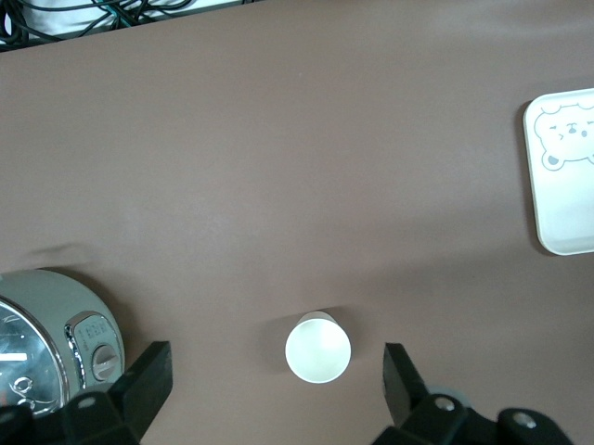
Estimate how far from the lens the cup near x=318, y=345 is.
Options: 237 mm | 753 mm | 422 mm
422 mm

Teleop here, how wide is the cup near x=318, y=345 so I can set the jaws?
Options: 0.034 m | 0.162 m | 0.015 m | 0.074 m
0.074 m

